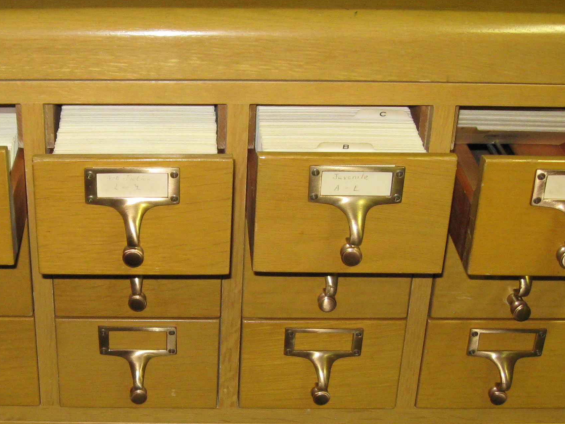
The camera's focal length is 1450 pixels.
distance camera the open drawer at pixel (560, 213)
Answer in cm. approximately 108.7 cm
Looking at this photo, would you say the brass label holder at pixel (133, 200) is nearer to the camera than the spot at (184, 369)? yes
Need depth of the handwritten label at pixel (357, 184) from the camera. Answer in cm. approximately 107.3 cm
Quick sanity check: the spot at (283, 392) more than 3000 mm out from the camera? no
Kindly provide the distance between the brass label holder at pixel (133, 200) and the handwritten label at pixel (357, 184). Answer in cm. approximately 16.7 cm
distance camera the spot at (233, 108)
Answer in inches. approximately 44.5 in
